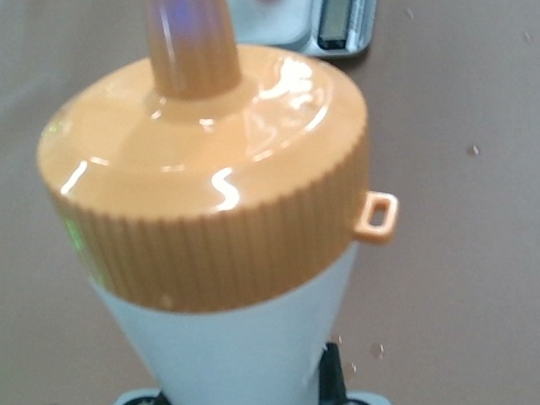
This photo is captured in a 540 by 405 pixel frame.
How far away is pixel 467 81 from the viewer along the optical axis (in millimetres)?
407

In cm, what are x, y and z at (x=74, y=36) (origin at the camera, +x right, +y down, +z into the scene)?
(-24.2, -20.6, 62.1)

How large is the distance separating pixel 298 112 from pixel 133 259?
33 millimetres

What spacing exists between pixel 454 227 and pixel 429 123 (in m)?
0.093

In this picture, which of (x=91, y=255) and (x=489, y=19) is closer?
(x=91, y=255)

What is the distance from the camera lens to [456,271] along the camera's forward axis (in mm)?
361

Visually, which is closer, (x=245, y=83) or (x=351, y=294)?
(x=245, y=83)

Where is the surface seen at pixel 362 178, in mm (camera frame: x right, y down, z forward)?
(15, -4, 80)

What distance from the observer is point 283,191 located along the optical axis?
0.227ft

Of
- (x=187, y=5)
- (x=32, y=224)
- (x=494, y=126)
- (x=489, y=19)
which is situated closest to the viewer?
(x=187, y=5)

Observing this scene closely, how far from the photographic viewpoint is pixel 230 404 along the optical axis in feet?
0.334

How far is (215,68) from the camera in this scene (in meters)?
0.077

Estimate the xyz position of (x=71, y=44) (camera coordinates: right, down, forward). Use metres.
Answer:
(-0.245, -0.196, 0.618)

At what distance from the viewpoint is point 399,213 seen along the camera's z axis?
39.2 cm

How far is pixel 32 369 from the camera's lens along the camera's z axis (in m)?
0.478

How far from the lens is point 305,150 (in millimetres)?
73

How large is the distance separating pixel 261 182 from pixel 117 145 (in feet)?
0.076

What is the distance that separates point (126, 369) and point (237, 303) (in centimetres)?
40.3

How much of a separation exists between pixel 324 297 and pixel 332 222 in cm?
1.8

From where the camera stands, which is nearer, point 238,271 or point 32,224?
point 238,271

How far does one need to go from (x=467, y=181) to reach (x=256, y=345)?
0.335m

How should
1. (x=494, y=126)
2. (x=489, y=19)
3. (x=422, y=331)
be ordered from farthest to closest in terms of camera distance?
(x=489, y=19)
(x=494, y=126)
(x=422, y=331)

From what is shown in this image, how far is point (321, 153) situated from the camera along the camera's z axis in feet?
0.240
